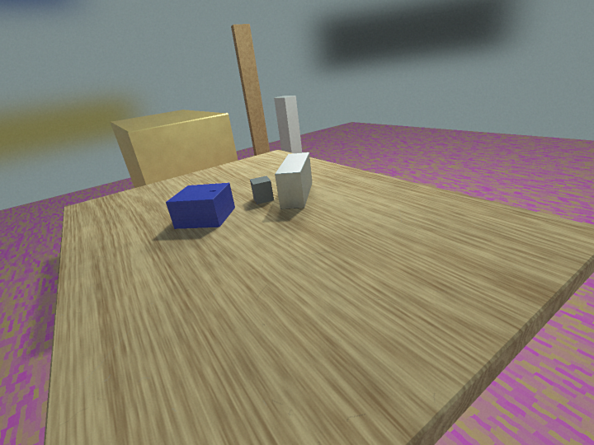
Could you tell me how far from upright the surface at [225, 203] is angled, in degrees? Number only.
0
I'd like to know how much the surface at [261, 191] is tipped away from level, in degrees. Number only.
90
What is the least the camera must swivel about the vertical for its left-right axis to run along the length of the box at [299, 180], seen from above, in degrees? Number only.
81
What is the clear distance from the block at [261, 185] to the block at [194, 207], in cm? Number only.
3.6
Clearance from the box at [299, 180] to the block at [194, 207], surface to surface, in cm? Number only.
8.2
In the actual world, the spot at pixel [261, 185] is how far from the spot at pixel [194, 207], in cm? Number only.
11.8
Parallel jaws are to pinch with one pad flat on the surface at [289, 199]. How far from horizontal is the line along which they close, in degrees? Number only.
0
